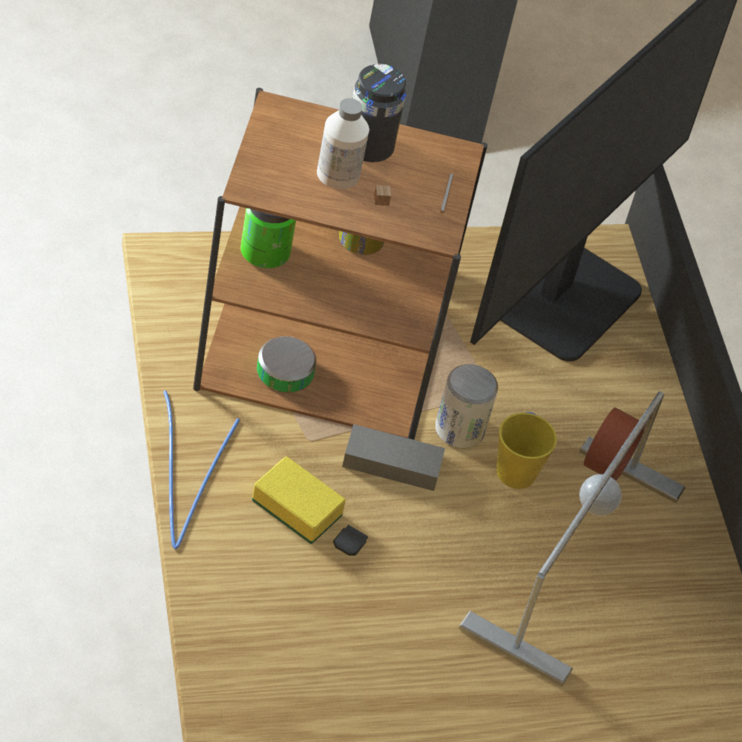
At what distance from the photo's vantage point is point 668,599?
3.045m

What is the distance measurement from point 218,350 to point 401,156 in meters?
0.443

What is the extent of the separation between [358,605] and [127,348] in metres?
1.314

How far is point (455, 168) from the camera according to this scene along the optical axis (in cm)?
297.4

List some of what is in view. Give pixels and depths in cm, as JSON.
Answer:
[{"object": "plug", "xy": [350, 541], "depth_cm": 302.1}]

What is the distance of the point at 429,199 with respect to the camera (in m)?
2.928

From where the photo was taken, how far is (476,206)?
4532 mm

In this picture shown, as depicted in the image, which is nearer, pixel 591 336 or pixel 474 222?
pixel 591 336

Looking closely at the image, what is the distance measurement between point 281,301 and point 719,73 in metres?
2.178

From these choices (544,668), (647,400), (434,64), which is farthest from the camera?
(434,64)

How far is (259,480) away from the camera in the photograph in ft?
9.935

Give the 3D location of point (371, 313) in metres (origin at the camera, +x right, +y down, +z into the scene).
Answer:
(0.001, -0.080, 3.041)

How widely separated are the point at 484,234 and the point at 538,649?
2.582 ft

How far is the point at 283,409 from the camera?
316.5 centimetres

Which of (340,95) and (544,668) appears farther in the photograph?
(340,95)

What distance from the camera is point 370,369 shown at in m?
3.231

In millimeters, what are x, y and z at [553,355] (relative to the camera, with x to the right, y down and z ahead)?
(278, -24, 3308)

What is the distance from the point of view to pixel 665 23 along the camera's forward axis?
16.438ft
